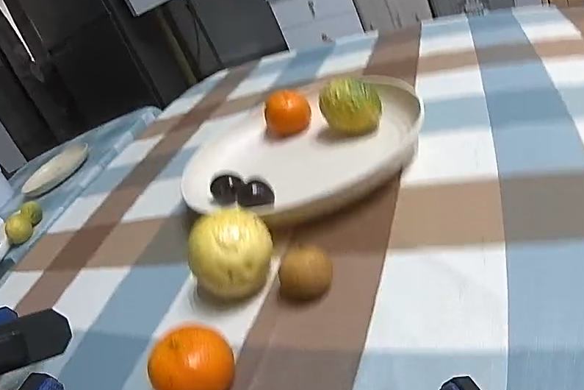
If y grows downward from the top of the photo, does the orange at pixel (190, 363) have a smaller y than the yellowish fruit at pixel (231, 243)?
A) yes
B) no
B) no
Rotate this image 180 degrees: would the yellowish fruit at pixel (231, 243) then appear lower than the orange at pixel (190, 363)?
A) no
B) yes
B) yes
